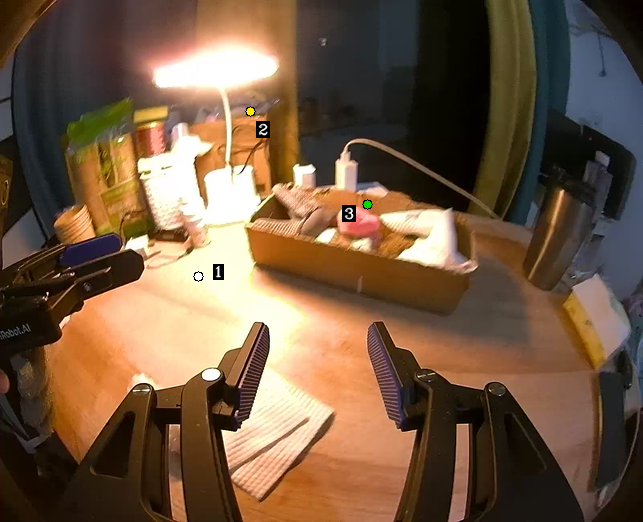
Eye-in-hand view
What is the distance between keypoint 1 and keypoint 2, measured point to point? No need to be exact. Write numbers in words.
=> thirty-four centimetres
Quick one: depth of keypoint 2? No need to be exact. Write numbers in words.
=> forty-two centimetres
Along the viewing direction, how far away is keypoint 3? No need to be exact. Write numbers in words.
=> thirty-four centimetres
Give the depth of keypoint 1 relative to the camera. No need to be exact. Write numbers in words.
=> thirty-one centimetres
